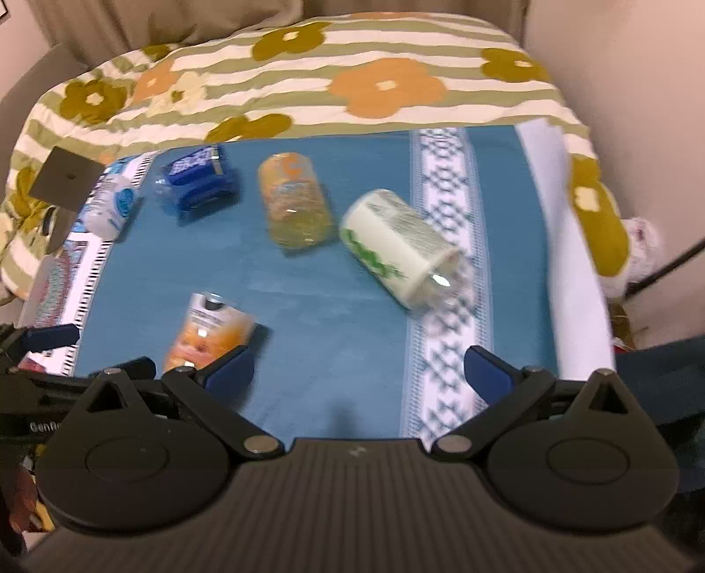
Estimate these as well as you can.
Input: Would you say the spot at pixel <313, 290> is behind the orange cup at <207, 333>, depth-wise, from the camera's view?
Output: yes
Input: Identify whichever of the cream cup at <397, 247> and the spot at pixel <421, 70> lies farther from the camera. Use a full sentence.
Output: Of the pair the cream cup at <397, 247> and the spot at pixel <421, 70>, the one farther out is the spot at pixel <421, 70>.
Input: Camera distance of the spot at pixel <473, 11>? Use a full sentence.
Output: From where the picture was taken, the spot at pixel <473, 11> is about 82 centimetres away.
